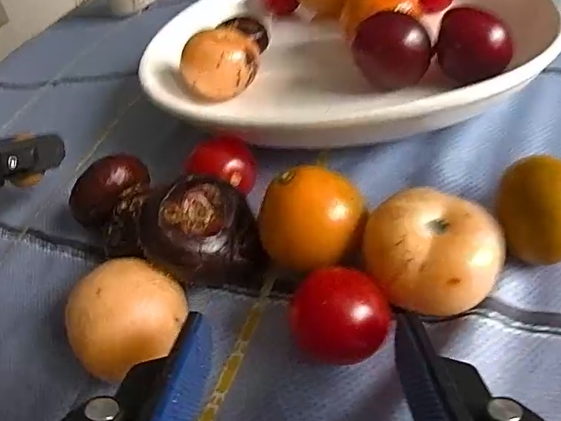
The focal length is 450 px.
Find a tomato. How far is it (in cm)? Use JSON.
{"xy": [338, 316], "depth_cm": 12.6}
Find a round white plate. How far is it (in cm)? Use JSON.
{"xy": [309, 96], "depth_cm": 23.8}
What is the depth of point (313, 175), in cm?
15.0
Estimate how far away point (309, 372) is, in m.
0.14
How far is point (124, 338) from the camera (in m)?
0.14
